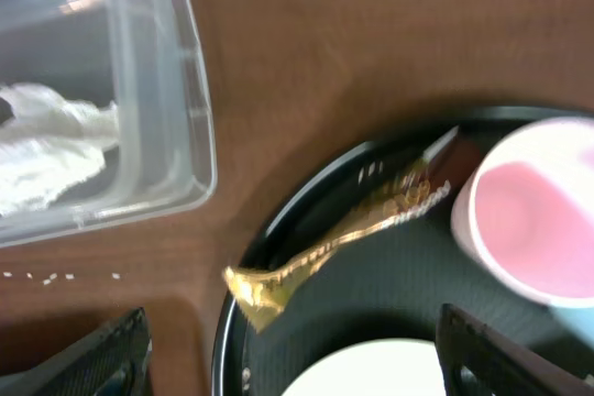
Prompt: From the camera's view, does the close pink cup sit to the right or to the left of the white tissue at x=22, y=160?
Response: right

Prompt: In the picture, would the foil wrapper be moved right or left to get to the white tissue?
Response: left

